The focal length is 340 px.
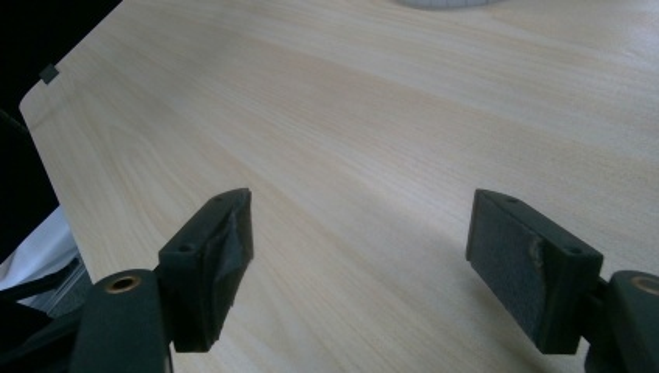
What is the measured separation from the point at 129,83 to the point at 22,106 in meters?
0.21

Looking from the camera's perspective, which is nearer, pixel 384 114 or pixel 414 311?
pixel 414 311

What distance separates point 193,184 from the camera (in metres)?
0.21

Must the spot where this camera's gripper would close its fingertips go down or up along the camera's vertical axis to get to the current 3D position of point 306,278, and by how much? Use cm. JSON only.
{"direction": "down", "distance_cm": 3.3}

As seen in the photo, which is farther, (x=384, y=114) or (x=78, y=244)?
(x=78, y=244)

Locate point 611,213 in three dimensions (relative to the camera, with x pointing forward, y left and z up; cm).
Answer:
(11.1, -9.4, -0.9)

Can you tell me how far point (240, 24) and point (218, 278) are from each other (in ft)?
0.85

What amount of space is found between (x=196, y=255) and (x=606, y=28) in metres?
0.18

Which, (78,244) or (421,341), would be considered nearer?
(421,341)

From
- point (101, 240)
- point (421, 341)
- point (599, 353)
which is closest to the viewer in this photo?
point (599, 353)

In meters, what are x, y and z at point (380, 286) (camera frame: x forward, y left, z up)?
(0.131, -0.020, -0.039)

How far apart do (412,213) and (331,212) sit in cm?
3.7

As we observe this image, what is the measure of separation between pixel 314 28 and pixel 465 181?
0.16m

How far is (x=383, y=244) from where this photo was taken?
0.14 m

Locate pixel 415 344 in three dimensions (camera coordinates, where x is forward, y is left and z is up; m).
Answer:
(0.117, -0.030, -0.055)

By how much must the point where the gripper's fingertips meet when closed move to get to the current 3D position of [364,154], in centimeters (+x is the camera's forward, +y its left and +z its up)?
(5.1, -0.8, 2.2)

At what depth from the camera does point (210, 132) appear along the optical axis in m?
0.22

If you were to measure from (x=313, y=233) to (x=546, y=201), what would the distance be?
0.09m

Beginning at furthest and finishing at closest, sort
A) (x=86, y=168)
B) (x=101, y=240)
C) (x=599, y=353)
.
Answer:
(x=86, y=168), (x=101, y=240), (x=599, y=353)

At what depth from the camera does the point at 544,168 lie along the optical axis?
12.7 centimetres

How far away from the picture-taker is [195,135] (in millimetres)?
229

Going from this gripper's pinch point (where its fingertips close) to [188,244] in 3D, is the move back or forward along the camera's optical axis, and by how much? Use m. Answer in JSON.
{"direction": "back", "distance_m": 0.045}

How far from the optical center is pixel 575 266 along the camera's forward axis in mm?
65

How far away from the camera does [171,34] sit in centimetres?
32.4

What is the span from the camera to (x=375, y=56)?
0.19 metres

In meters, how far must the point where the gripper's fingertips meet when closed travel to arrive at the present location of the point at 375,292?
0.04

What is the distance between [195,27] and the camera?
0.31 meters
